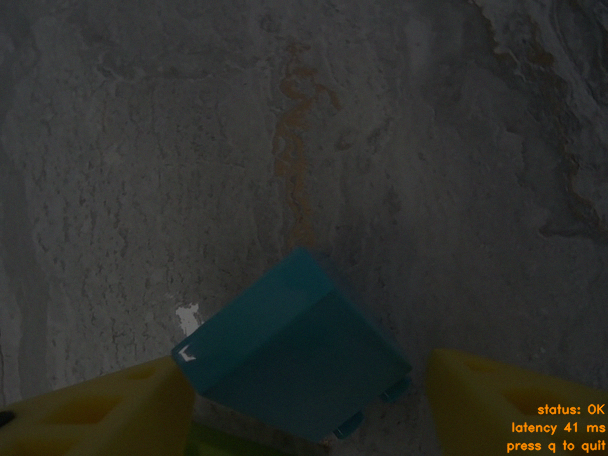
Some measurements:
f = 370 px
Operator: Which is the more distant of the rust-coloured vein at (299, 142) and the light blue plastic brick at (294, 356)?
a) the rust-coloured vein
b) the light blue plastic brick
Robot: a
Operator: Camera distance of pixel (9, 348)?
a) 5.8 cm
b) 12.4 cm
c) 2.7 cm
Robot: b
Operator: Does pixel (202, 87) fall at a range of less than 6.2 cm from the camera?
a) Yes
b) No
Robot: b
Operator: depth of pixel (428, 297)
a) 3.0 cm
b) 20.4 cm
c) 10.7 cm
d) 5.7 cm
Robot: c
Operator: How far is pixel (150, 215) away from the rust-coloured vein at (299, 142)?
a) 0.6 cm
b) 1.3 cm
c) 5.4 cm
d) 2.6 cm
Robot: c
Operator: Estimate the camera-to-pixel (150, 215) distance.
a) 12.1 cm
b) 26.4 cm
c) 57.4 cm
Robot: a
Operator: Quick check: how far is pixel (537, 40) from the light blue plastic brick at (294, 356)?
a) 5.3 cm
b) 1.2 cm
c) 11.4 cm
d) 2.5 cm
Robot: c
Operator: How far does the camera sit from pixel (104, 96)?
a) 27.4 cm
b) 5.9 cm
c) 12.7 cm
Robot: c
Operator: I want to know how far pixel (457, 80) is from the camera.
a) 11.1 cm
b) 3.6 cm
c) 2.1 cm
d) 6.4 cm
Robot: a
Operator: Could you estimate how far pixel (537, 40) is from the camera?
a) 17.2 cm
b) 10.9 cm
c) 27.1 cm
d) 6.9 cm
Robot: b
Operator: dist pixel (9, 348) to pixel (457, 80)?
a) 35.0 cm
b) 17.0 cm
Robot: b
